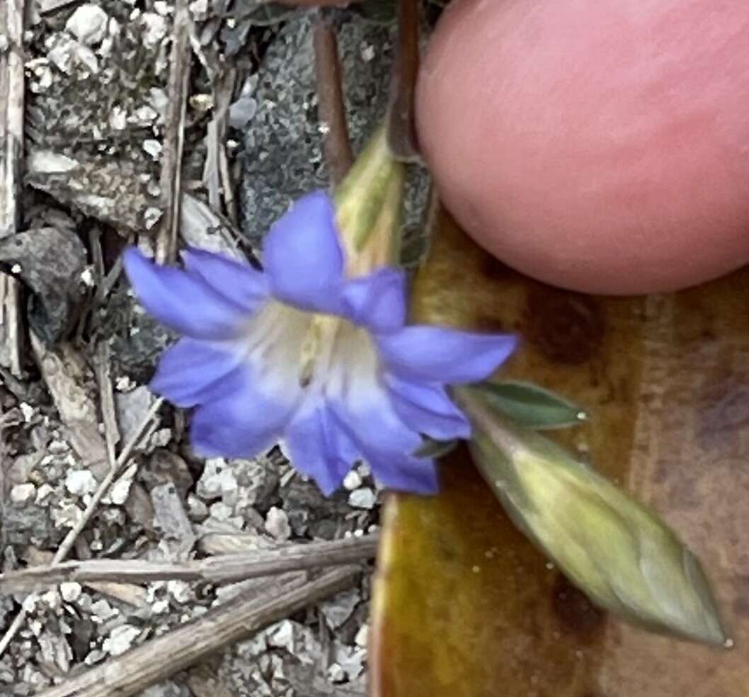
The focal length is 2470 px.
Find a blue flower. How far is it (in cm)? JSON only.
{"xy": [310, 357], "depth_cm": 10.6}
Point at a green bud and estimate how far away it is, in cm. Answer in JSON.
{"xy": [594, 528], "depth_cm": 10.4}
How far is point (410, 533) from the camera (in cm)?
10.9
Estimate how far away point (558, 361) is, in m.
0.12
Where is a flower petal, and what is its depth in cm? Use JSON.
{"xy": [444, 353], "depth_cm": 10.0}
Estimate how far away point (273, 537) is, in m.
0.13
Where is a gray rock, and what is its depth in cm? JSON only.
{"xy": [298, 120], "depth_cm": 13.3}
